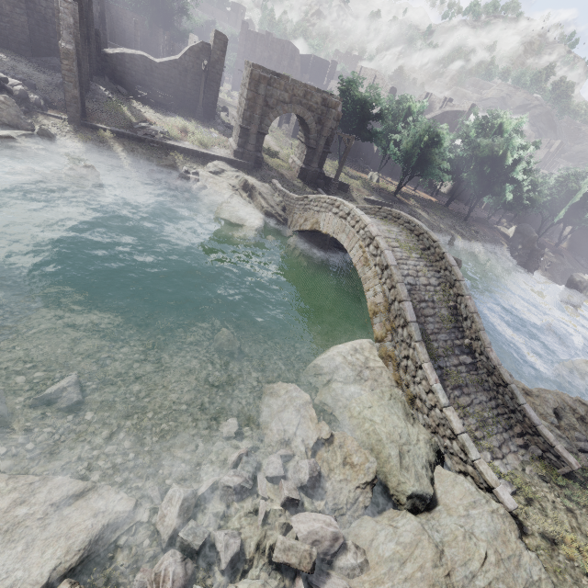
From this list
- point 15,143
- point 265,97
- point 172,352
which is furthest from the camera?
point 265,97

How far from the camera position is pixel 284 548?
5.62m

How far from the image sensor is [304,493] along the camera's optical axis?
6895mm

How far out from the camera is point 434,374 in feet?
31.0

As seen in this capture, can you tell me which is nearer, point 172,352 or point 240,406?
point 240,406

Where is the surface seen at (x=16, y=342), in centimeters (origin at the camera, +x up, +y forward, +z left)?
(-139, 845, 798)

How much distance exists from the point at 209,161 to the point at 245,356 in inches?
652

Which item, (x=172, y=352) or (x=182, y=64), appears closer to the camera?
(x=172, y=352)

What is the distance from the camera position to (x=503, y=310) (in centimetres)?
2514

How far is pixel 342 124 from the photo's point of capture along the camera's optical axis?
3238 cm

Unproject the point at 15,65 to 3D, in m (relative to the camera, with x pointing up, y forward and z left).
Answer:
(14.92, 19.22, 18.23)

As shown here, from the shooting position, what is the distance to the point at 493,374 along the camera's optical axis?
36.8ft

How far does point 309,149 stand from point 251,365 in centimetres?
2012

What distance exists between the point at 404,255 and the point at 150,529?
12.2 m

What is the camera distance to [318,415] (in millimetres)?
9422

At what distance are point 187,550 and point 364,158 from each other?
49.8 meters

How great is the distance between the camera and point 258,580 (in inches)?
208

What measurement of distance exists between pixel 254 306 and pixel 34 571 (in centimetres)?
995

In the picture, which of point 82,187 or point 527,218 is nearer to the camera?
point 82,187

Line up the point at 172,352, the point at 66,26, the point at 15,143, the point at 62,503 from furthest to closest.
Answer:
the point at 66,26, the point at 15,143, the point at 172,352, the point at 62,503

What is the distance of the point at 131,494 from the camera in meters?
6.12

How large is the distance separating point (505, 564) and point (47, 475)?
9691 mm

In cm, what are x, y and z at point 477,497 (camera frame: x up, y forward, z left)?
(-513, 742, -462)
